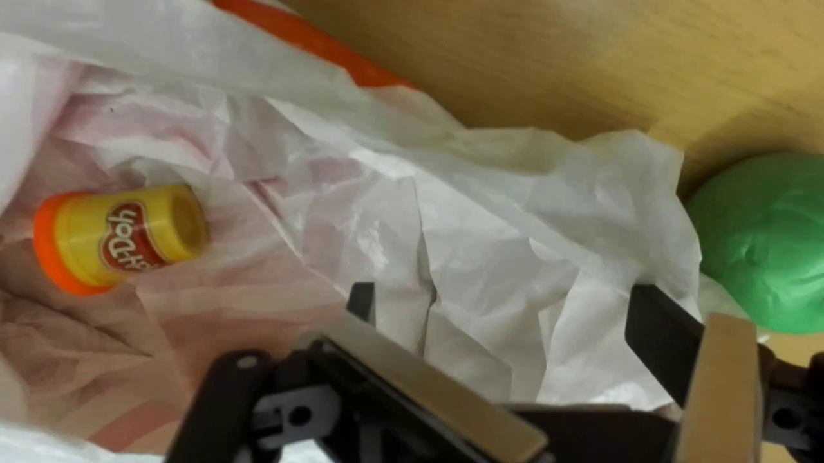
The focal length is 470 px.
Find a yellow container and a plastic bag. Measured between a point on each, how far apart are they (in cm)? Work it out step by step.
Yellow container: at (116, 235), depth ~ 21.2 cm
Plastic bag: at (467, 240), depth ~ 24.6 cm
Difference across the image ~ 16.2 cm
Depth difference = 24.6 - 21.2 = 3.4 cm
Straight-line distance = sqrt(difference across the image**2 + depth difference**2) = sqrt(16.2**2 + 3.4**2) = 16.6 cm
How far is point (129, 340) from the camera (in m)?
0.311
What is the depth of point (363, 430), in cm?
9.6
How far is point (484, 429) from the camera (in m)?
0.078
